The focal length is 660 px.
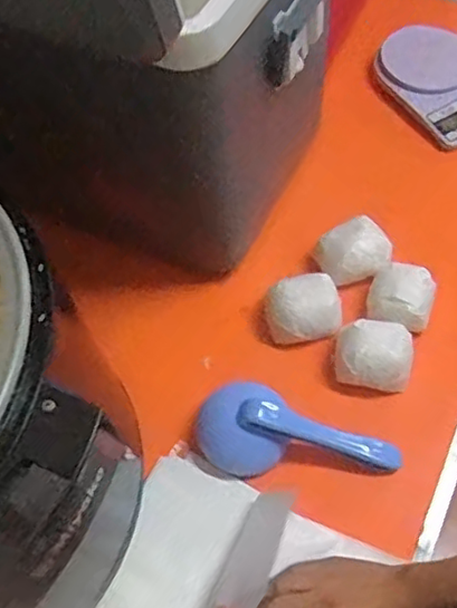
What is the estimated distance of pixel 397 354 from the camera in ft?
2.23

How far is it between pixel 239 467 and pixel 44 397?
0.32m

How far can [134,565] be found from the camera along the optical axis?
2.115ft

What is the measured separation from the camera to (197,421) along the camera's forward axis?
0.69m

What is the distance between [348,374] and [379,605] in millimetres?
240

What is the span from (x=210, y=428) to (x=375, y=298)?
234 mm

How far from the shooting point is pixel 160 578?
0.65m

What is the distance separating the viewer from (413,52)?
0.93 metres

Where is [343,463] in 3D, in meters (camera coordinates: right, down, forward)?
(0.118, 0.163, 0.658)

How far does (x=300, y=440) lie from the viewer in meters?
0.65

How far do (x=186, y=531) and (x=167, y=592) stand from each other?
5.9 cm

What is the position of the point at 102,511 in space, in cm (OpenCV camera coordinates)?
(-11.9, 20.2, 65.6)

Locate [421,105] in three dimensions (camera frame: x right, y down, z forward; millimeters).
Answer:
(287, -293, 947)

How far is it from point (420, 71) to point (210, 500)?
662mm

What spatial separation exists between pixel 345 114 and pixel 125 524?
88.3 centimetres

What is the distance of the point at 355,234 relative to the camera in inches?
30.15

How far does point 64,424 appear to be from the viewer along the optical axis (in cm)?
39.5

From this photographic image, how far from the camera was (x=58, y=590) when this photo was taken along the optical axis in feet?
2.03
